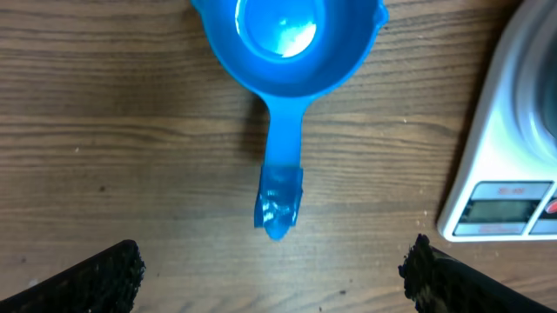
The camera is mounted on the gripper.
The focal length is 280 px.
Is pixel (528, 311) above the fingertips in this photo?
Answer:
no
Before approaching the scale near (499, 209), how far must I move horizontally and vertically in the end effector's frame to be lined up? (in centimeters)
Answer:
right 17.9cm / down 6.6cm
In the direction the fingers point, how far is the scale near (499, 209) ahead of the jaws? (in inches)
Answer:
approximately 4.5in
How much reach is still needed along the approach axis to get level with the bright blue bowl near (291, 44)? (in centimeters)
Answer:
approximately 12.4cm
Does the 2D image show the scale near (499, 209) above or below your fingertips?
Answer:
above
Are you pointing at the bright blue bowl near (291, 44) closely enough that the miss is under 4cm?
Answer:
no
